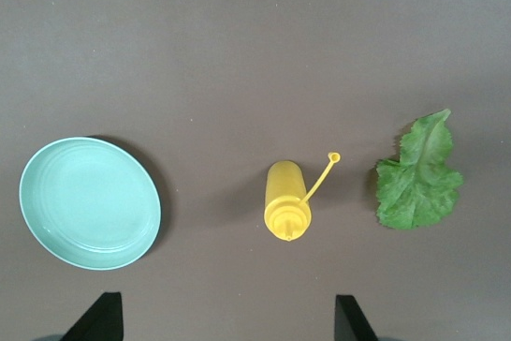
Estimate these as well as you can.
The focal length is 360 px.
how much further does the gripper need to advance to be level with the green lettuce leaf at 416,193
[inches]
about 12.8in
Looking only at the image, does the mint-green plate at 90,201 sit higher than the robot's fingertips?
yes
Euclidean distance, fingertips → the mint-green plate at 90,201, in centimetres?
about 42.2cm
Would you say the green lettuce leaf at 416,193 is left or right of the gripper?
right
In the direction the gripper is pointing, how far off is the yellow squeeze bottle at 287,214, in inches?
about 7.6in
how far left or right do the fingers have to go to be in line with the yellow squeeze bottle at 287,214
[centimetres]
right: 4.4cm
